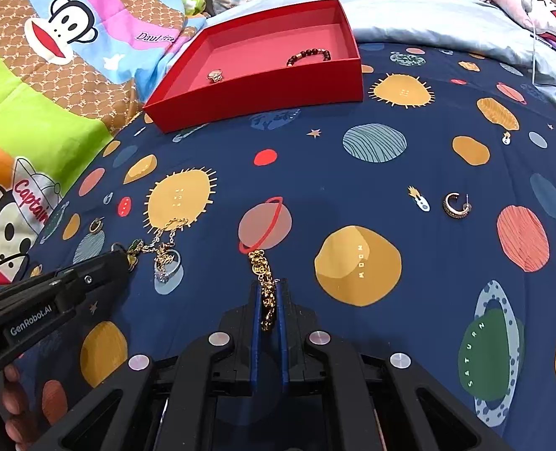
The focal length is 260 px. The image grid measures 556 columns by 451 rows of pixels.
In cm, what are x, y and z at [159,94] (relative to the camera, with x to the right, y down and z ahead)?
(-14.8, -16.6, 27.1)

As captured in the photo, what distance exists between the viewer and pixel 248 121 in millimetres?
239

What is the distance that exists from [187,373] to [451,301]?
12.0cm

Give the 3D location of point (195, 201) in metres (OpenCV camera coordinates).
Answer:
(-0.064, -0.018, 0.192)

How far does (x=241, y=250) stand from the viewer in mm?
156

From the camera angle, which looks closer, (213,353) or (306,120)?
(213,353)

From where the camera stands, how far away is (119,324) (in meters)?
0.144

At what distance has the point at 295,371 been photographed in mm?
62

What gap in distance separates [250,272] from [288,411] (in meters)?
0.079

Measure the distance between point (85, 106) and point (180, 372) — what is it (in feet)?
1.639

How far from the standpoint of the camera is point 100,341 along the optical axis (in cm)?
13.9

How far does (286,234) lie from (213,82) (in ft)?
0.896

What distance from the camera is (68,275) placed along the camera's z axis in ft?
0.350

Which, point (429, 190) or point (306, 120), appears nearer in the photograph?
point (429, 190)

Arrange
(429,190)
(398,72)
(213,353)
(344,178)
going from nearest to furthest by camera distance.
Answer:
(213,353) < (429,190) < (344,178) < (398,72)

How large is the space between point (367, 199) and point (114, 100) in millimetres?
477

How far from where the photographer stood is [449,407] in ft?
0.136

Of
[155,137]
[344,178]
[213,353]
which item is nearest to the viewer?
[213,353]

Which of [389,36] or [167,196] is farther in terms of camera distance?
[389,36]

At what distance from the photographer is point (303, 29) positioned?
33.4cm

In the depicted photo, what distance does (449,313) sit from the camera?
3.99 inches

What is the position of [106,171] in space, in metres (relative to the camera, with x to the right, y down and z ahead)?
(-0.226, -0.073, 0.283)

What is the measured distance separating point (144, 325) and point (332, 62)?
24.6cm
